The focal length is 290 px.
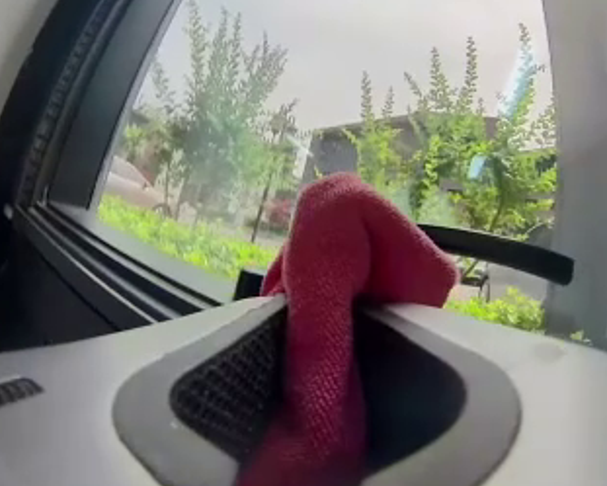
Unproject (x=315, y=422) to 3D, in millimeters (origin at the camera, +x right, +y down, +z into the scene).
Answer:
(3, 57, 92)

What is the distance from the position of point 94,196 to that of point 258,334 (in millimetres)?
337

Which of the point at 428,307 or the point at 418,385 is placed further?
the point at 428,307

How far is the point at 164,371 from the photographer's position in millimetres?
61

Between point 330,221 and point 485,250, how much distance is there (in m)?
0.08

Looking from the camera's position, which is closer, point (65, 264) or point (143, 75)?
point (65, 264)

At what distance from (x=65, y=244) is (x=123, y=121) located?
196mm

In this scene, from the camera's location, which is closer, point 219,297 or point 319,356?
point 319,356

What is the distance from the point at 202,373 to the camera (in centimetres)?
6.8

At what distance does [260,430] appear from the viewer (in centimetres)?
9.8

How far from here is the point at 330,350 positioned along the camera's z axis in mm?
94

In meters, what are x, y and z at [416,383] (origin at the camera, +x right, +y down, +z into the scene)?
(0.029, 0.038, 0.075)

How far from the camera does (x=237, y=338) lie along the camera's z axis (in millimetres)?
82

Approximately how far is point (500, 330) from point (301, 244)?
0.07 meters

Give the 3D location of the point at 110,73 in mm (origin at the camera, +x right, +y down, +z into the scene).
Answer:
(-236, -185, 275)

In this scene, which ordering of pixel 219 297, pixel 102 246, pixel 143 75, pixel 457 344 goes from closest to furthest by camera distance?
1. pixel 457 344
2. pixel 219 297
3. pixel 102 246
4. pixel 143 75

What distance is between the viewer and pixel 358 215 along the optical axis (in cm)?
10.0

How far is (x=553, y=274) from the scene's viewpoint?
11.6cm

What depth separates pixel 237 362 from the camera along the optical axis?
0.08 m

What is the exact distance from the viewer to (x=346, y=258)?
0.326ft

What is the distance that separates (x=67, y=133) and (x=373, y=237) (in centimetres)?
34.3

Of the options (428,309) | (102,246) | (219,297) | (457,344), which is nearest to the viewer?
(457,344)
